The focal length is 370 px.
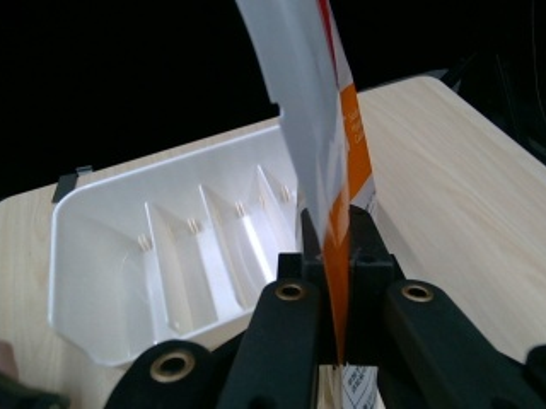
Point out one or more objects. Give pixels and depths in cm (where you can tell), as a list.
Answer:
- pouch [335, 171]
- divided tray [104, 247]: 34.6 cm

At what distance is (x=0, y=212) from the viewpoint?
0.446 m

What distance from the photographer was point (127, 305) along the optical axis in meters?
0.338

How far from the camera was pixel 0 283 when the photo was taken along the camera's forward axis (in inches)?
15.03

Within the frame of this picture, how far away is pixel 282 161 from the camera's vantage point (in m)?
0.362

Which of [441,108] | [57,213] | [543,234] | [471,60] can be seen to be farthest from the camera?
[471,60]

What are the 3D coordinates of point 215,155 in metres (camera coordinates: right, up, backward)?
(-0.050, 0.043, -0.333)

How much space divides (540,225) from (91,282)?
1.342ft

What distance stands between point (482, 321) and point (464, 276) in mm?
41

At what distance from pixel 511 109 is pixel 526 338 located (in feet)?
3.933

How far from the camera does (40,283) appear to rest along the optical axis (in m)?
0.376

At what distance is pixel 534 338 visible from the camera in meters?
0.278

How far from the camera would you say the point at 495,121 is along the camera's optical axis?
1.288 meters

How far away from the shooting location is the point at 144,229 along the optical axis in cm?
36.4

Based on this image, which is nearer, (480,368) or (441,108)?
(480,368)

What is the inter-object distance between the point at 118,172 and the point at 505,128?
51.64 inches

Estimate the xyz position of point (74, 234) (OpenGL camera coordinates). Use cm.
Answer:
(-16.1, -2.4, -31.1)

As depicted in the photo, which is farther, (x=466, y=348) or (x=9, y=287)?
(x=9, y=287)
